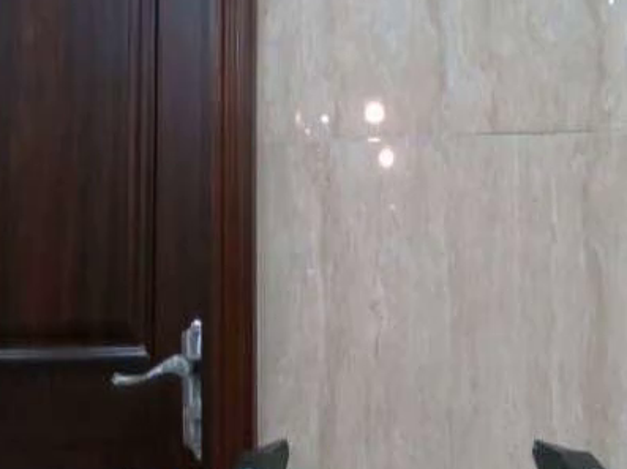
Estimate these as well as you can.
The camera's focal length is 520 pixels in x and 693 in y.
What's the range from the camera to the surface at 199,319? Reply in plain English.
That's 78.5 cm.
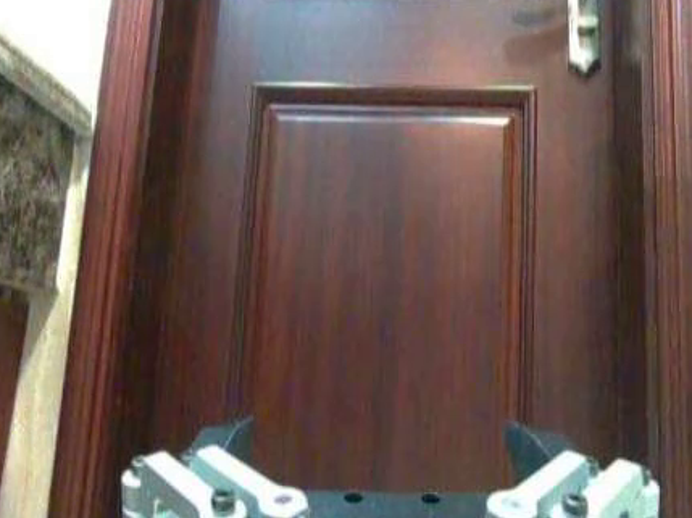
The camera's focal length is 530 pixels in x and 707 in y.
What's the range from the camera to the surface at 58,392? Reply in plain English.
That's 71.3 cm.
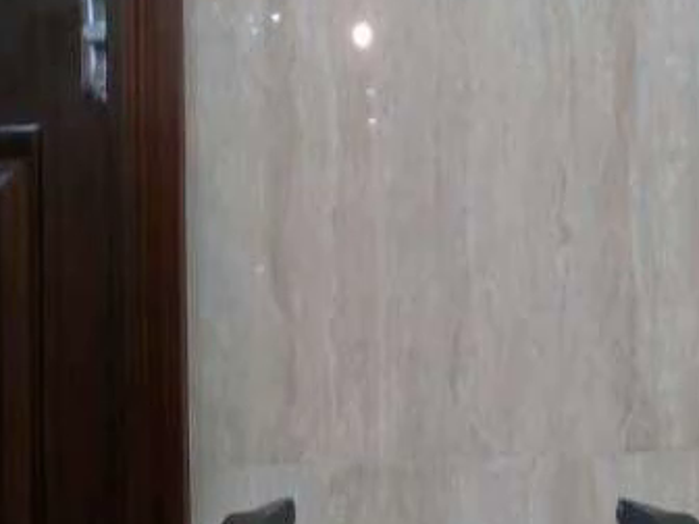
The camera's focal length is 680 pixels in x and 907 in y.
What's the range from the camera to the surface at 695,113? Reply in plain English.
That's 63.0 cm.
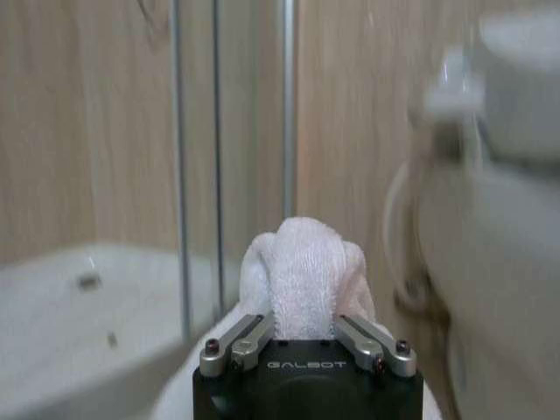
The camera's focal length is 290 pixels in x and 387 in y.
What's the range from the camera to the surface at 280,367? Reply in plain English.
That's 12.9 cm.
